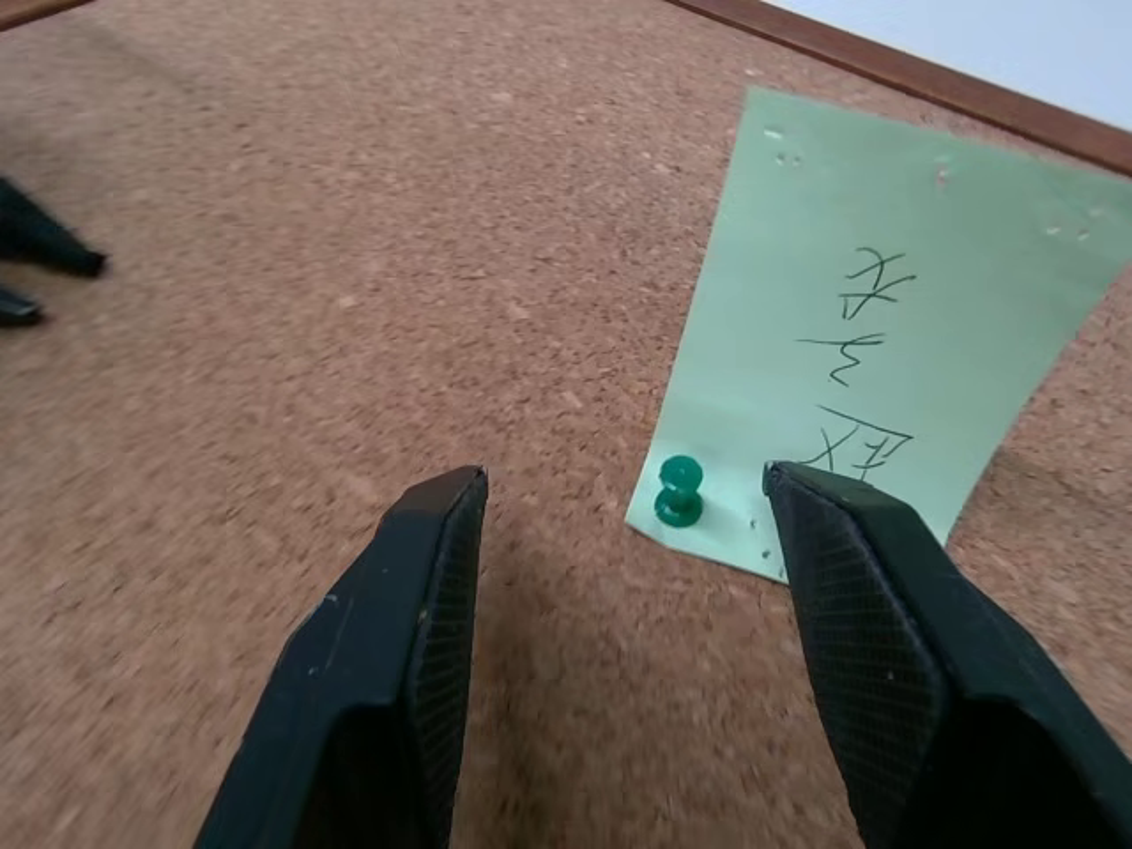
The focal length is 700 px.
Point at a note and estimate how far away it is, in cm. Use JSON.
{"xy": [885, 338], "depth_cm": 10.3}
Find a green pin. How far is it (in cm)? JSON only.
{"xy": [676, 494], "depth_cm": 11.0}
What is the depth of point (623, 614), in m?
0.11
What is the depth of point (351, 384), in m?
0.13
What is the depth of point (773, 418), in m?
0.12
